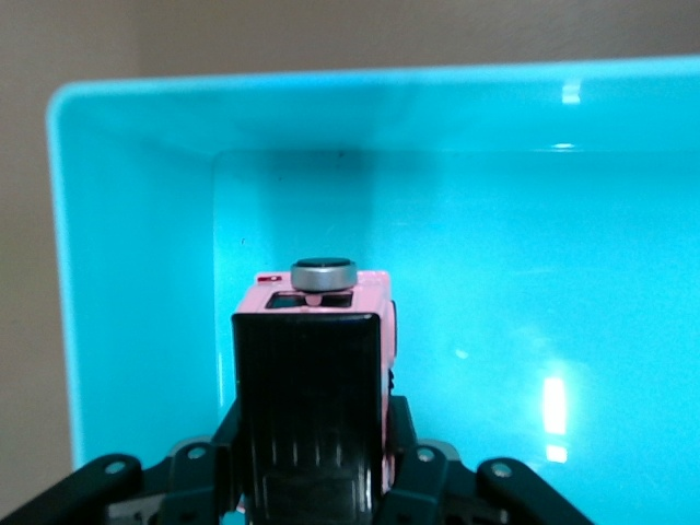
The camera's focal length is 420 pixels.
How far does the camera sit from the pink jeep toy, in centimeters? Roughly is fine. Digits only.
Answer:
11
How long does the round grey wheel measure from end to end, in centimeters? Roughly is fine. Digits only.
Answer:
2
